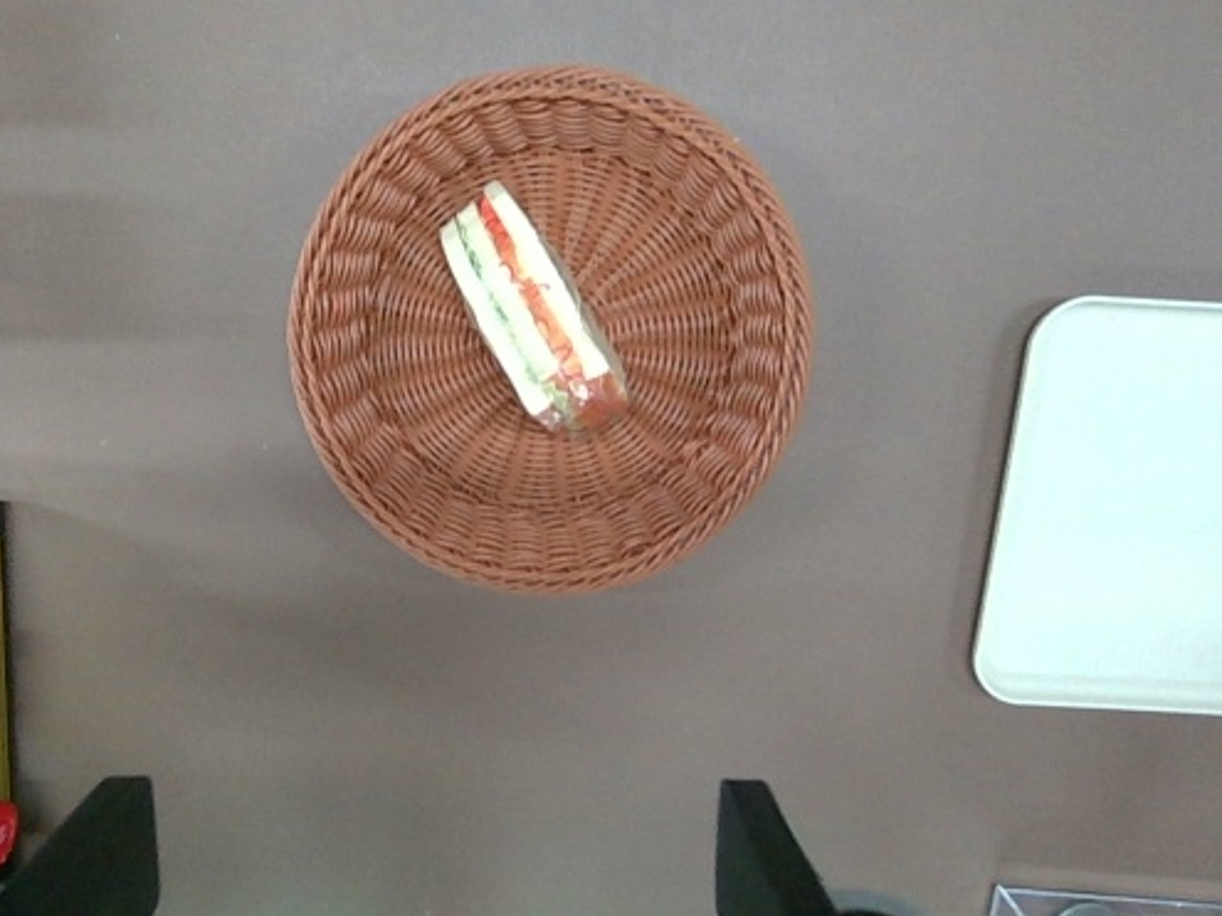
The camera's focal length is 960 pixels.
Answer with the object that is smaller in real life, the basket near column 361, row 450 or the sandwich.
Answer:
the sandwich
Which way in the image, up or down, should the robot move the sandwich to put it at the tray near column 1163, row 524?
Answer:
down
The tray near column 1163, row 524 doesn't move. Which way, right or left, does the basket near column 361, row 450 need to travel in the image to reach it?
Answer:
right
Relative position in the image: is the sandwich right or left of the tray near column 1163, row 524?
Answer:
left
